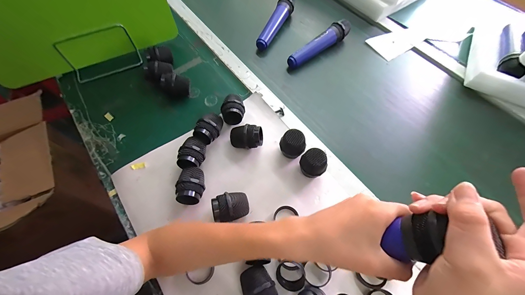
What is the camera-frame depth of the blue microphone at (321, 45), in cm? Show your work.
Opposite edges: (289, 68), (349, 22)
True size parallel to the image plane ≈ 19.3 cm
Size in the image = √((349 − 289)² + (68 − 22)²) = 76 px
Focal length ≈ 230 px
Distance from the camera = focal length × true size ÷ size in the image = 230 × 19.3 ÷ 76 = 58.4 cm
